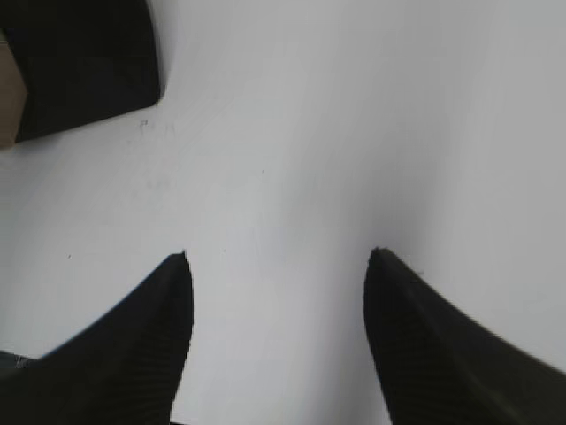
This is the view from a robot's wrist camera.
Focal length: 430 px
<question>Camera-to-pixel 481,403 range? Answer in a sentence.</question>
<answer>It's roughly 5.9 cm from the lens.</answer>
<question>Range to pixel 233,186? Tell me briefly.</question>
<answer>Depth: 39.8 cm.</answer>
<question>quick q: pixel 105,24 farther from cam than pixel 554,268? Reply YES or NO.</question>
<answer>NO</answer>
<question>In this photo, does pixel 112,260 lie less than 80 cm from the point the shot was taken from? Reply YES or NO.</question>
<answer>YES</answer>
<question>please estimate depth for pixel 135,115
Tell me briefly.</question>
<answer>Roughly 40.3 cm.</answer>
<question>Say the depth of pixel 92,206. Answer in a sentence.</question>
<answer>Pixel 92,206 sits about 40.0 cm away.</answer>
